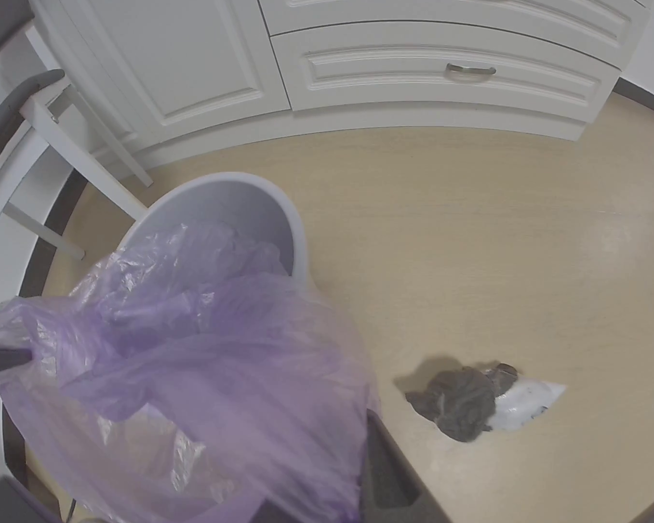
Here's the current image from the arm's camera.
As the crow flies, the surface at [462, 282] to the surface at [384, 310] is 5.6 inches.
The distance between the camera and the surface at [491, 473] comes out to 9.6 inches.
The surface at [421, 350] appears at a camera distance of 13.8 inches.
